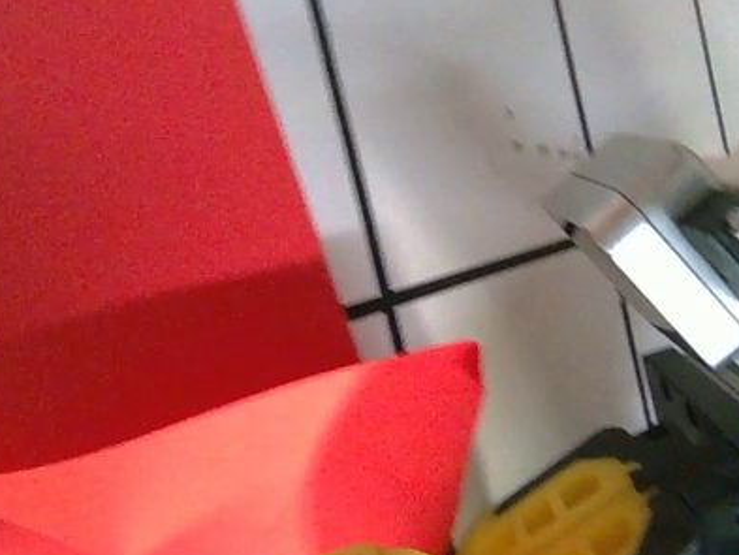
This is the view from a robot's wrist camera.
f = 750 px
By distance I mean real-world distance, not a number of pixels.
range pixel [363, 104] to pixel [271, 285] = 2.1 in
pixel [363, 104] camera depth = 7.2 in
depth reading for pixel [279, 147] = 6.5 in
lens-to-pixel [243, 155] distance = 6.2 in
estimated depth of pixel [527, 96] = 8.8 in
